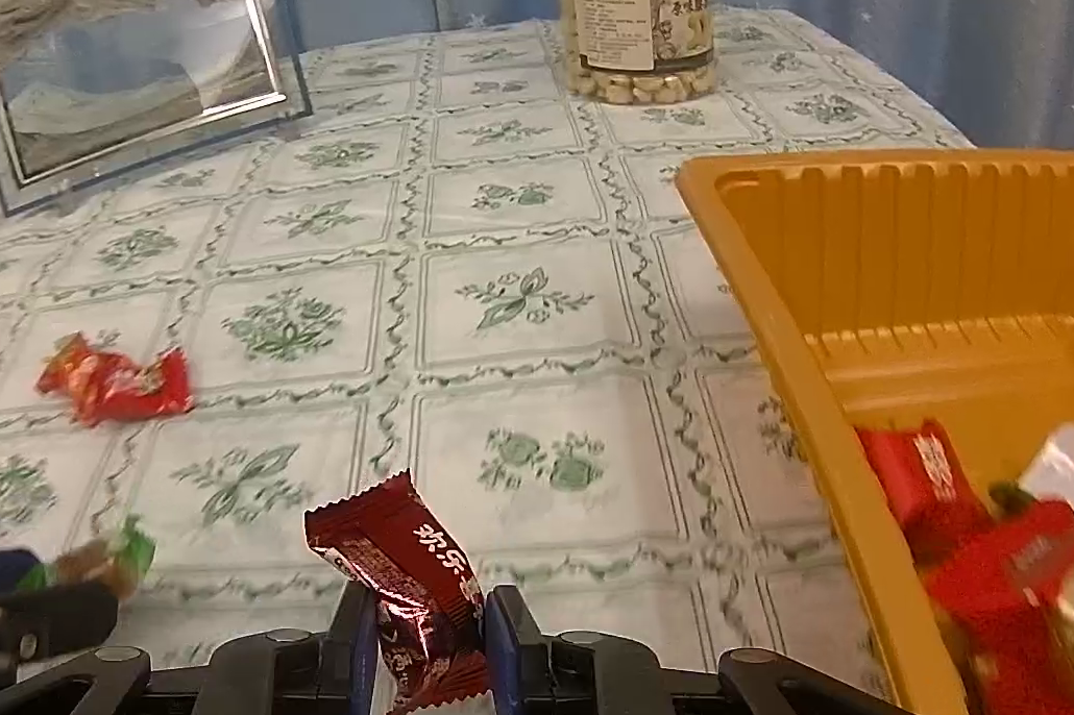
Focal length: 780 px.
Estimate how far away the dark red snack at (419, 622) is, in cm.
14.8
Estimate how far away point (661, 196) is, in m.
0.348
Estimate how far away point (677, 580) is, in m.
0.204
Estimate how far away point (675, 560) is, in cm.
20.8
